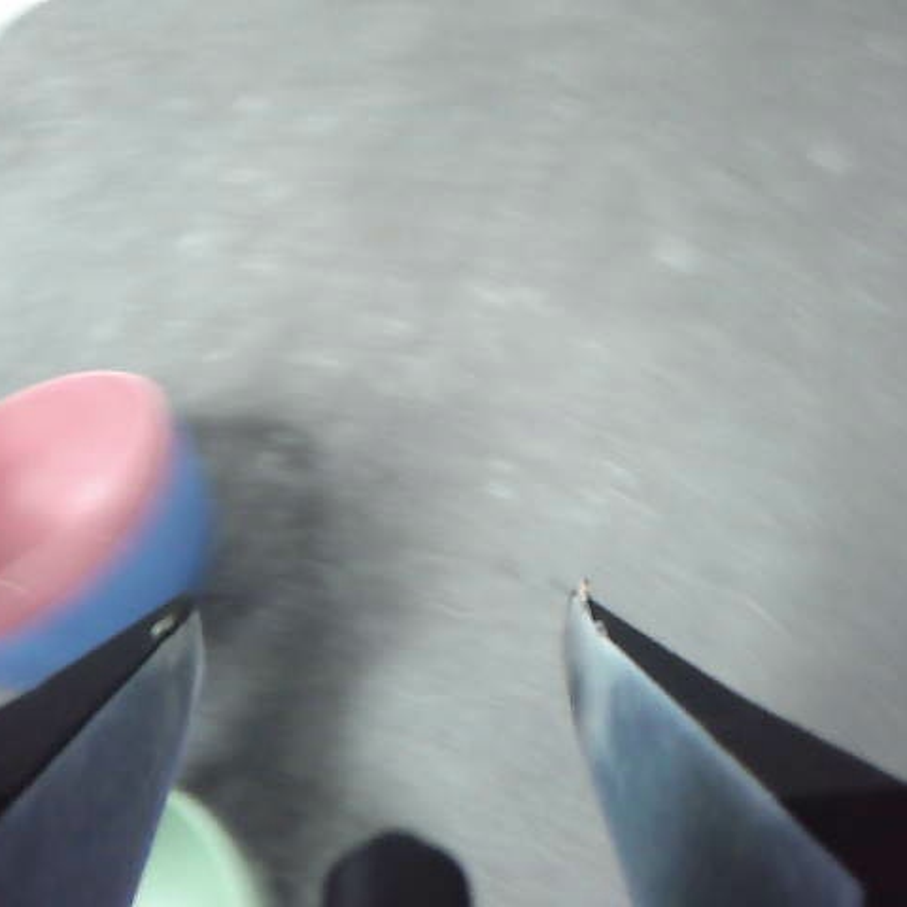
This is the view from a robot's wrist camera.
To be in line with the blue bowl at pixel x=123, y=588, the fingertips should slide 9.8 cm to the left.
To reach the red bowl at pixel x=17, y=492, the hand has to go left.
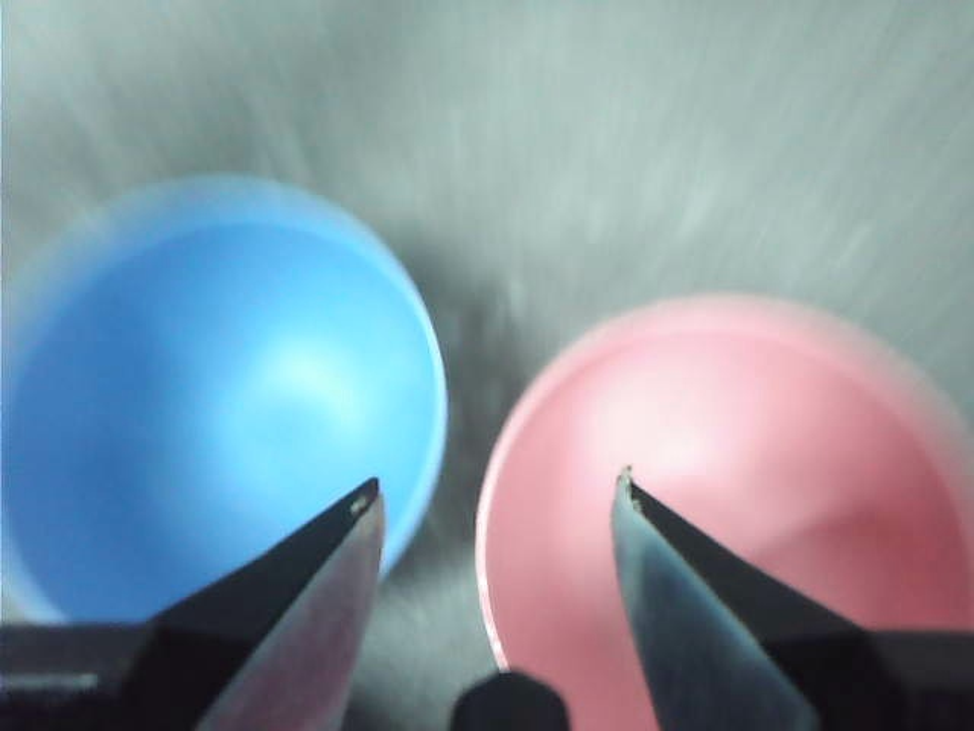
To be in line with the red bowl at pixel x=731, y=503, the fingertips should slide 8.8 cm to the right.
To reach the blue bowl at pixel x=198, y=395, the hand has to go left.
